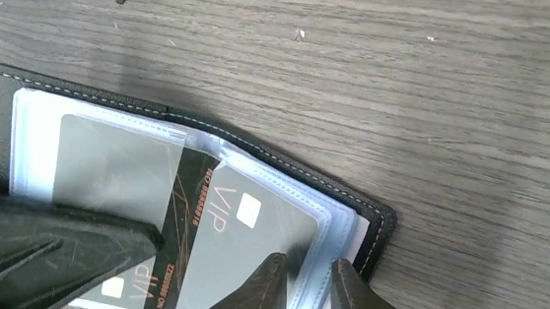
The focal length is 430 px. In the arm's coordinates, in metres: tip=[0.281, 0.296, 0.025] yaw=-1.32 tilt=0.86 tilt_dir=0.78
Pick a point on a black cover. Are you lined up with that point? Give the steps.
Black cover: at (10, 79)
Spot straight below the gripper: (310, 265)
Error right in the image ≈ -0.088 m
Error up in the image ≈ 0.064 m
Image right, in the arm's axes = (cos(yaw), sin(yaw)) = (cos(-1.32), sin(-1.32)) = (0.248, -0.969)
Image up, in the arm's axes = (-sin(yaw), cos(yaw)) = (0.969, 0.248)
Move = error right × image right + error up × image up = -0.088 × (0.248, -0.969) + 0.064 × (0.969, 0.248) = (0.040, 0.101) m
Target = tip + move = (0.281, 0.296) + (0.040, 0.101) = (0.321, 0.397) m
Length of the move = √(0.040² + 0.101²) = 0.109 m
Lined up (within 0.02 m)? 0.109 ≥ 0.02, so no
